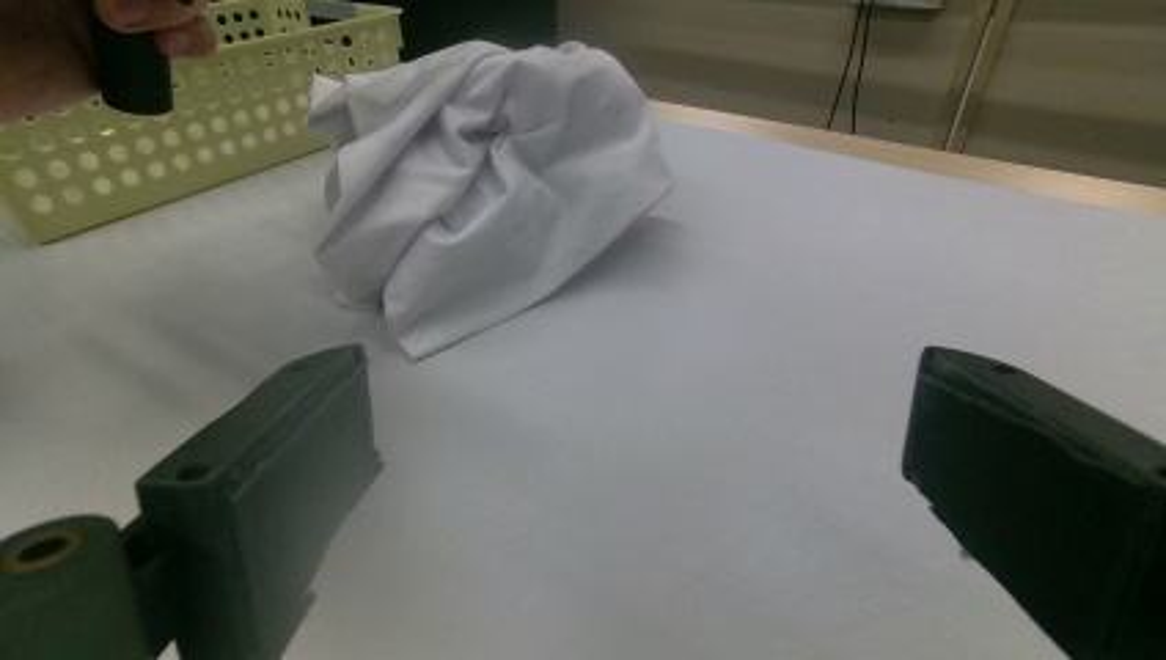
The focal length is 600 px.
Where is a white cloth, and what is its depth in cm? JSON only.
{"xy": [499, 169], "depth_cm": 25.6}
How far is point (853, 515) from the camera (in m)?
0.181
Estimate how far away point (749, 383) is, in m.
0.230
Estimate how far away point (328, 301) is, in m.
0.284
